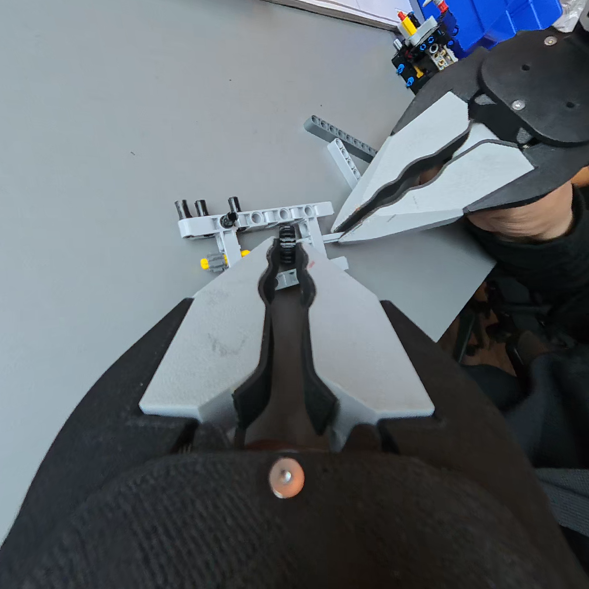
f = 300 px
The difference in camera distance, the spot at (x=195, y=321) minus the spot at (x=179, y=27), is -5.9 cm.
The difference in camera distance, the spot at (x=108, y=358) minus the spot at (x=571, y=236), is -12.8 cm.
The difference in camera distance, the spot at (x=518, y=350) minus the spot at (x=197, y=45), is 24.4 cm.
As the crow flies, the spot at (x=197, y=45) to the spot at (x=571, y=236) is 30.0 cm.
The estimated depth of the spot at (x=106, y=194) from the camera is 11.6 cm.
